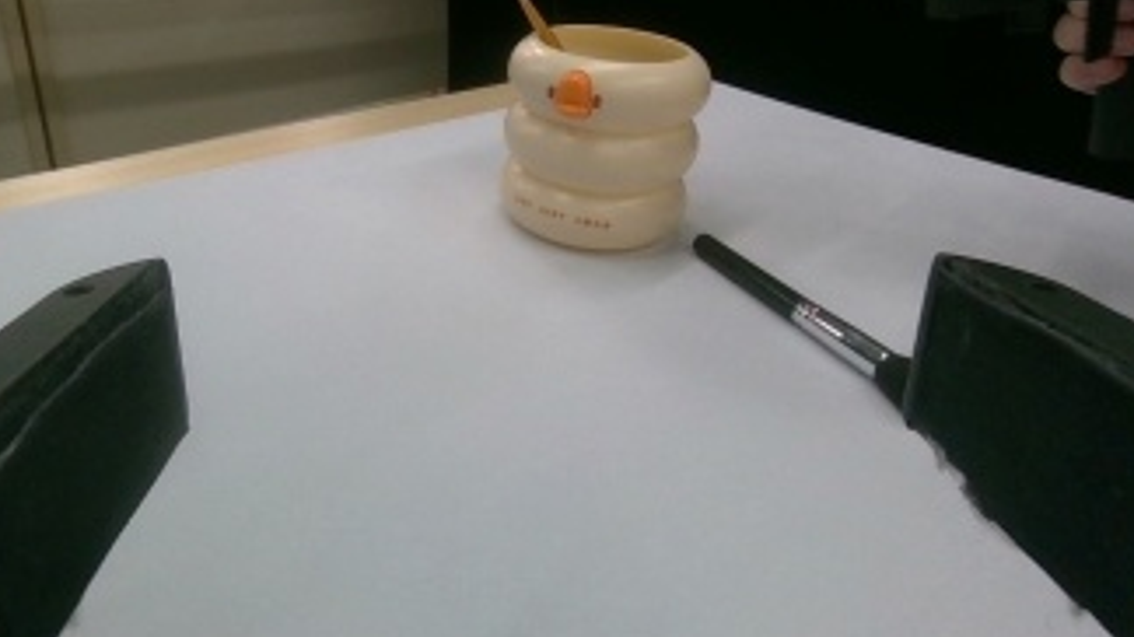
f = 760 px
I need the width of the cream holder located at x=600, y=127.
It measures about 97 mm.
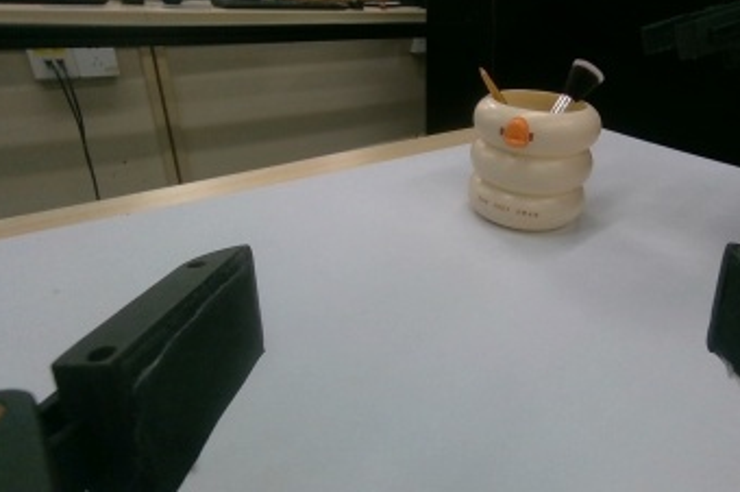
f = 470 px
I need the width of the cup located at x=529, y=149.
It measures about 98 mm.
